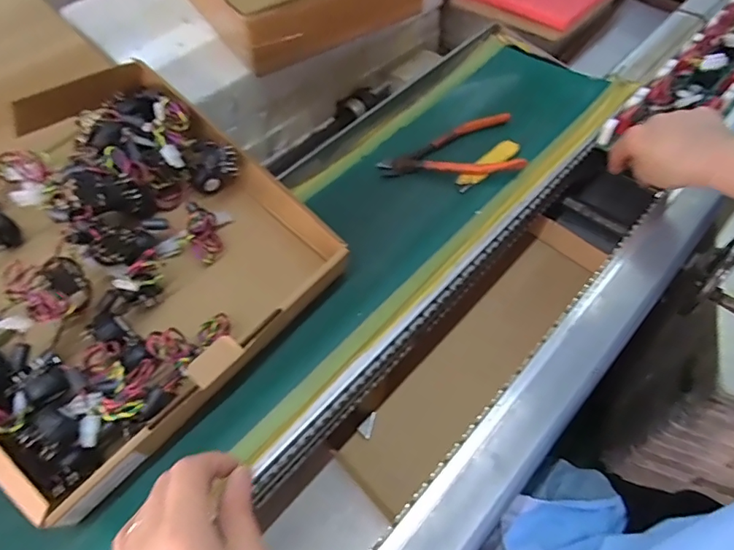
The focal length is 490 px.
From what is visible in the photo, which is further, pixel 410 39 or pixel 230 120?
pixel 410 39

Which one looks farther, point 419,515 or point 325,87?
point 325,87

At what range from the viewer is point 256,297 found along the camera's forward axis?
0.452 m

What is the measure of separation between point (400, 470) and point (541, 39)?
58.0 cm

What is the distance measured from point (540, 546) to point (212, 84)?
1.924 feet

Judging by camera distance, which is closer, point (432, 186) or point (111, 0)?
point (432, 186)

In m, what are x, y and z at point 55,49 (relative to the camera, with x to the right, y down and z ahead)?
(-0.327, -0.237, 0.510)

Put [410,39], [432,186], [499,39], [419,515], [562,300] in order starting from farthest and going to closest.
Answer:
[410,39]
[499,39]
[562,300]
[432,186]
[419,515]

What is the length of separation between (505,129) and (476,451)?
379 millimetres

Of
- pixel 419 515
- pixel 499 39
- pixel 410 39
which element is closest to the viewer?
pixel 419 515

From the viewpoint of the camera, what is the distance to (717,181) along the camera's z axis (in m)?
0.396

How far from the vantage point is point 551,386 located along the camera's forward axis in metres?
0.379

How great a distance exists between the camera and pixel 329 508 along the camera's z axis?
1.418 ft

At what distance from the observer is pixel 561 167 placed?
53.3 cm

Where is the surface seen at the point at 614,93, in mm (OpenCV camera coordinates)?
(295, -217, 579)

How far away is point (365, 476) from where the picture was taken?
17.68 inches

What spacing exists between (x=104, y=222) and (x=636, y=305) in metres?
0.479

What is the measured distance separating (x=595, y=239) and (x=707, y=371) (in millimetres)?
276

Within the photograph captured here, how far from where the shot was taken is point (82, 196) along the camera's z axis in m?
0.379

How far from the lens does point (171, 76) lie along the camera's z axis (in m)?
0.548

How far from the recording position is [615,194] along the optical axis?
658 mm

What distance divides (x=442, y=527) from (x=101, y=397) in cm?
25.3

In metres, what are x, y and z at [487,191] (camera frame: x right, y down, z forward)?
(0.124, -0.086, 0.500)
